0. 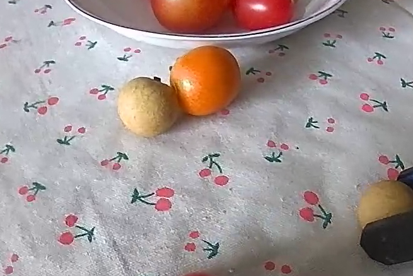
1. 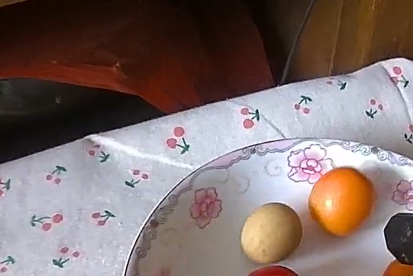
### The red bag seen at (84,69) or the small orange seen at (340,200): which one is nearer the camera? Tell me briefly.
The small orange is in front.

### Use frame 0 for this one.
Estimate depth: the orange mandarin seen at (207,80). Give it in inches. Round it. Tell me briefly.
Around 8 inches.

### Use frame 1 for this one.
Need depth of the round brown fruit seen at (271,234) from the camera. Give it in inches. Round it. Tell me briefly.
8 inches, roughly.

